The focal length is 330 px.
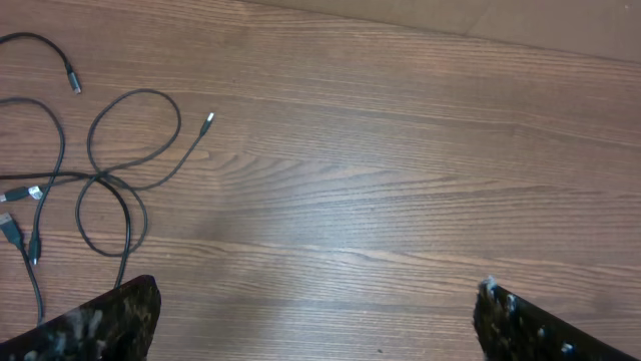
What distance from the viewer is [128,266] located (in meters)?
0.417

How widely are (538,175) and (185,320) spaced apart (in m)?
0.572

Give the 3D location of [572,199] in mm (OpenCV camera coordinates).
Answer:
(412, 29, 528)

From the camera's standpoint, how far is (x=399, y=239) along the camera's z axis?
18.66 inches

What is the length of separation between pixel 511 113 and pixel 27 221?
0.727 meters

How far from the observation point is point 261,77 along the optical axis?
496mm

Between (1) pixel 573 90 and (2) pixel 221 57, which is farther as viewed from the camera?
(1) pixel 573 90

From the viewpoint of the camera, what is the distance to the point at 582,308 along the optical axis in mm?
492

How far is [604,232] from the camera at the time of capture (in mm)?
524

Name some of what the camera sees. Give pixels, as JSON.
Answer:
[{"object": "cables", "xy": [105, 186]}]

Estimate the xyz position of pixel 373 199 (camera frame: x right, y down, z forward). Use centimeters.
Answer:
(7.6, 2.6, 48.1)

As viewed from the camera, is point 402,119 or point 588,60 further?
point 588,60

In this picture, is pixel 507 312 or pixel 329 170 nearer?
pixel 507 312

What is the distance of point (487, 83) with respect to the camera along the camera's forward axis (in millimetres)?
551

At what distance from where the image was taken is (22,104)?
1.439ft

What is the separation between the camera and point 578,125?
1.837ft

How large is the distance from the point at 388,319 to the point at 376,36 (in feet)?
1.445

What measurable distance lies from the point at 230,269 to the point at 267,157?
0.161 metres
